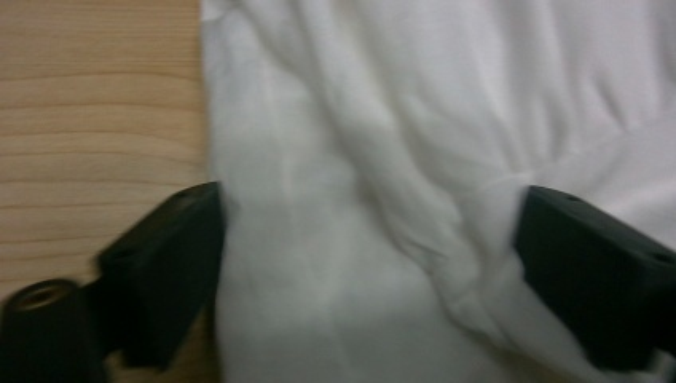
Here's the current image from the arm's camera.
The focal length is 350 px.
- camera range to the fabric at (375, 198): 0.105 m
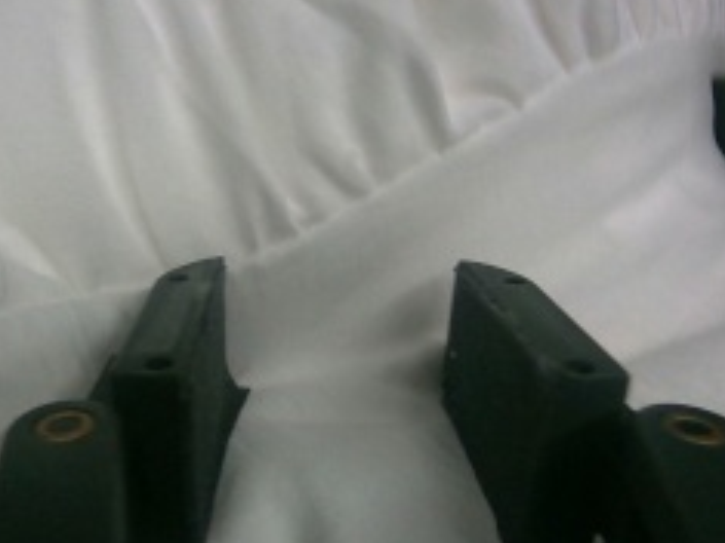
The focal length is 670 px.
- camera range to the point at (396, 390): 0.125 m
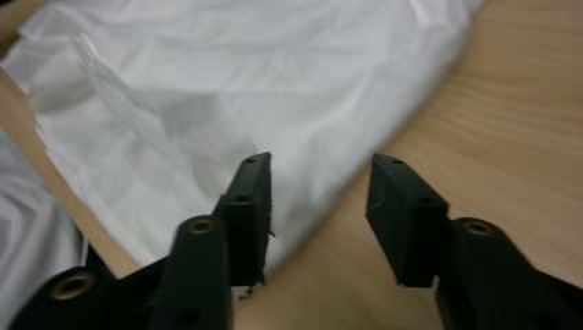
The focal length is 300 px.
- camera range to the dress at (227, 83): 0.251 m
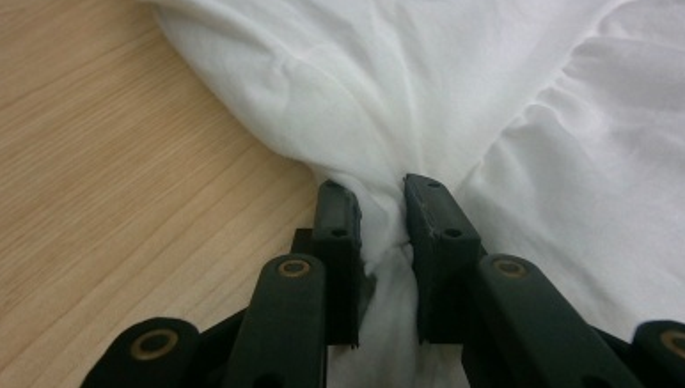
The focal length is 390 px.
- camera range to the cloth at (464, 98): 0.129 m
